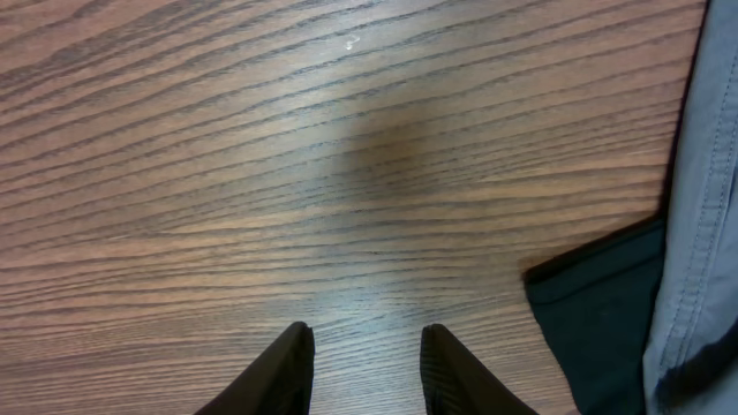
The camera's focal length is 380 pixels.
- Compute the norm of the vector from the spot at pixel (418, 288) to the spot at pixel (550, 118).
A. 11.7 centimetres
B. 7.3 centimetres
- A.
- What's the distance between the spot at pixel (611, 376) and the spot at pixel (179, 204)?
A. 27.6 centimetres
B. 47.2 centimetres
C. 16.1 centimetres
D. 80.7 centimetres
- A.
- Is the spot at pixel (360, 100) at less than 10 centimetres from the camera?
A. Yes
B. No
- B.
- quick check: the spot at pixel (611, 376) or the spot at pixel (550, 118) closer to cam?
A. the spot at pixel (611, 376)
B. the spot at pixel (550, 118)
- B.
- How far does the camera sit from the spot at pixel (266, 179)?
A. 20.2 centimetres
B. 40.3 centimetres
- A.
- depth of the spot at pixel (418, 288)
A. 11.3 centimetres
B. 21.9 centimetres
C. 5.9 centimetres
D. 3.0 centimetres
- B.
